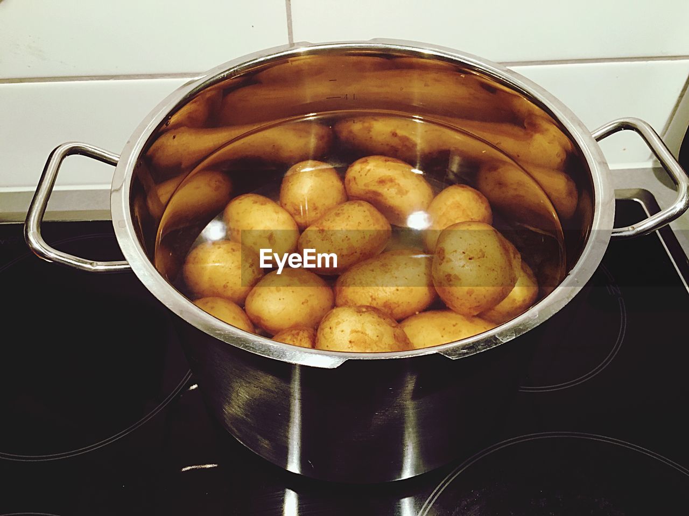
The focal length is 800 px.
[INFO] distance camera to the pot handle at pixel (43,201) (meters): 0.422
